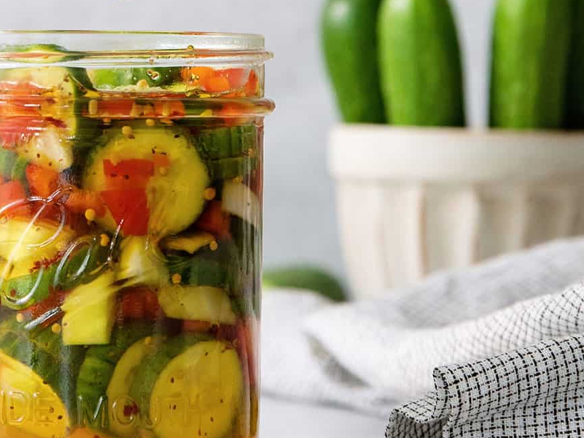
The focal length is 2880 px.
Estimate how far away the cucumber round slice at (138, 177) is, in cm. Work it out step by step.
Endpoints: (82, 183), (209, 183)
Physical size ≈ 3.0 cm
Apparent size = 209 − 82 = 127 px
Distance from the camera = focal length × physical size ÷ apparent size = 2880 × 3.0 ÷ 127 = 68.0 cm
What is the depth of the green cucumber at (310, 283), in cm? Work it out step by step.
Endpoints: (263, 274), (346, 291)
Physical size ≈ 3.2 cm
Apparent size = √((346 − 263)² + (291 − 274)²) = 85 px
Distance from the camera = focal length × physical size ÷ apparent size = 2880 × 3.2 ÷ 85 = 108.4 cm
